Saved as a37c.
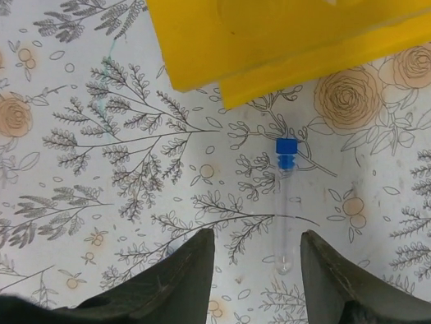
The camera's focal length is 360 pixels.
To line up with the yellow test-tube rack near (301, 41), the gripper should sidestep right.
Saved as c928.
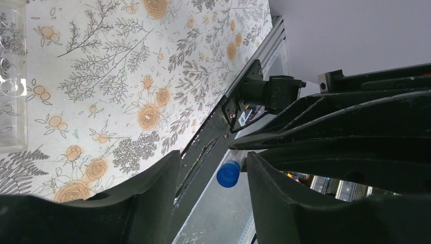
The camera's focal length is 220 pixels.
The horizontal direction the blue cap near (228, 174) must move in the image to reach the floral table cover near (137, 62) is left.
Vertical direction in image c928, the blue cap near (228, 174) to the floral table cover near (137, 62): up.
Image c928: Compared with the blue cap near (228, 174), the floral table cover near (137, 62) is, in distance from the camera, farther.
